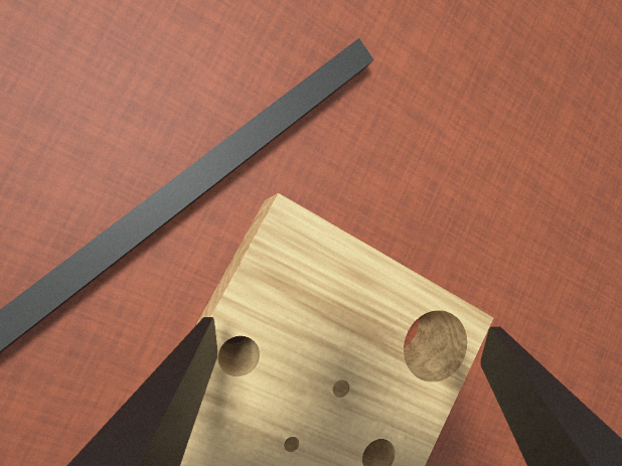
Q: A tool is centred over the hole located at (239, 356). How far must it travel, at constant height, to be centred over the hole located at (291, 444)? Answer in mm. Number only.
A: 39
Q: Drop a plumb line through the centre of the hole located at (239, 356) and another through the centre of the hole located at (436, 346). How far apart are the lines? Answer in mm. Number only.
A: 77
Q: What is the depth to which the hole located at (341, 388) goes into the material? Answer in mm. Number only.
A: 4
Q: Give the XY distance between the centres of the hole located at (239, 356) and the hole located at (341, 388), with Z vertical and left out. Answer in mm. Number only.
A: 40
